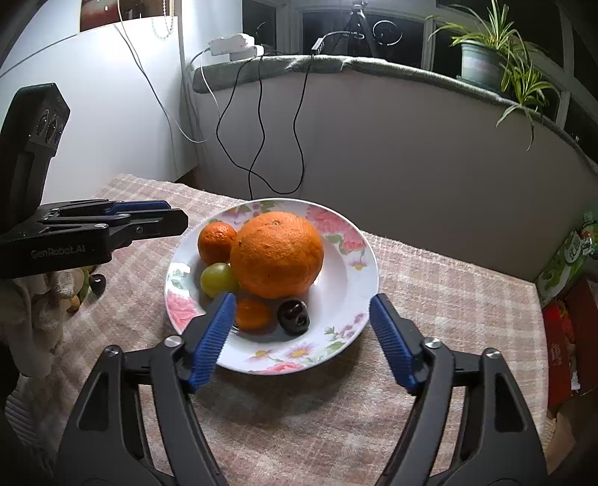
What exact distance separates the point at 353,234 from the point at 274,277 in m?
0.093

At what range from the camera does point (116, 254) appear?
0.760ft

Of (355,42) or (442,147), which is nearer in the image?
(442,147)

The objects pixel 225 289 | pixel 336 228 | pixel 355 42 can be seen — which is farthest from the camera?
pixel 355 42

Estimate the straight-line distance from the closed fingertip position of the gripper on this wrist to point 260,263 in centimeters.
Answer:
4.0

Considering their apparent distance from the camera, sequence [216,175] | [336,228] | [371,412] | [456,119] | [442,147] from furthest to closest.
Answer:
[216,175]
[442,147]
[456,119]
[336,228]
[371,412]

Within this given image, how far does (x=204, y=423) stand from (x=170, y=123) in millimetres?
688

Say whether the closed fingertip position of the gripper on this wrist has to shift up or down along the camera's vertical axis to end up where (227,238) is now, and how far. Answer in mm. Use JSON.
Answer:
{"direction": "up", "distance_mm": 34}

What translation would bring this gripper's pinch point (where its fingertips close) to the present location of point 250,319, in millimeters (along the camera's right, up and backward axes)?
(-38, -25, -29)

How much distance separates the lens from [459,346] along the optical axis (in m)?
0.150

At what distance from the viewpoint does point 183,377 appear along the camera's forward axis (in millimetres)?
53

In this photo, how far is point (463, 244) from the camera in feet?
1.642

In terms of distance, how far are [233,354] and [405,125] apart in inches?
18.77

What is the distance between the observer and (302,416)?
4.81 inches

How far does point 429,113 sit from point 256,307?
455 mm

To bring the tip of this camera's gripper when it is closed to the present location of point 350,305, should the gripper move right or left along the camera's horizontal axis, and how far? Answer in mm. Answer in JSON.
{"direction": "right", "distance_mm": 36}

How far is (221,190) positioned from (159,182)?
36.8 cm

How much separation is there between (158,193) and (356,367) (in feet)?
1.226

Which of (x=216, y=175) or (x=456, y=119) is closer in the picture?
(x=456, y=119)

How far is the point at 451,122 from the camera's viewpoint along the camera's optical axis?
0.345 m

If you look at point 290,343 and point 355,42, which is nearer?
point 290,343

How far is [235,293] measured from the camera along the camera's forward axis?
179 millimetres

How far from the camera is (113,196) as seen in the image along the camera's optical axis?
335mm

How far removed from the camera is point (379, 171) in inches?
19.14

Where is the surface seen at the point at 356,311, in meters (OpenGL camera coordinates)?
(0.040, -0.054, -0.156)

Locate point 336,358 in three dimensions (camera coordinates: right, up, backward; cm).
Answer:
(2.7, -9.3, -15.5)

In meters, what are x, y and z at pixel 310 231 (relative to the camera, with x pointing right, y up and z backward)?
(0.007, 0.003, -0.171)
